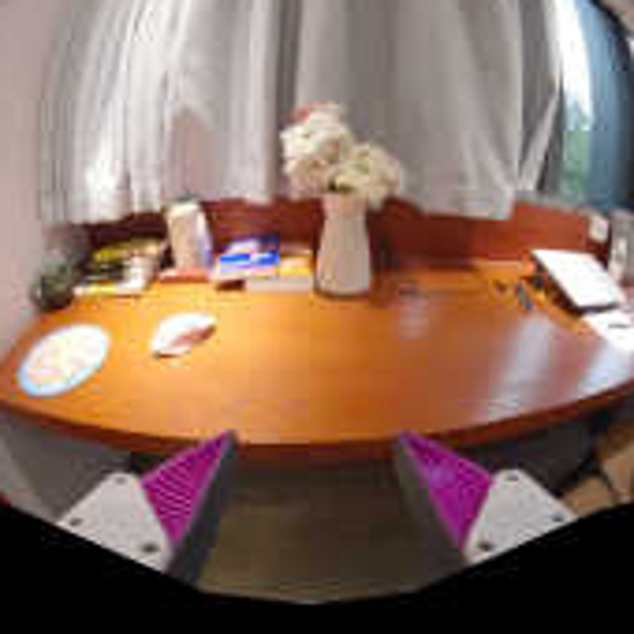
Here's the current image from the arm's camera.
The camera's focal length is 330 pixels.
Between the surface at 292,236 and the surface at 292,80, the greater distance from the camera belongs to the surface at 292,236.
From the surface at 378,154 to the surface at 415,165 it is 18cm.
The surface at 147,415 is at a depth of 39cm.
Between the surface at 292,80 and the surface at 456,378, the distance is 69cm.
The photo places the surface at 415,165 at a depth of 67cm.
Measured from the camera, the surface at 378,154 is 54cm away.
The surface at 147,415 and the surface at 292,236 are 61cm apart.
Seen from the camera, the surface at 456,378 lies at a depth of 47cm.
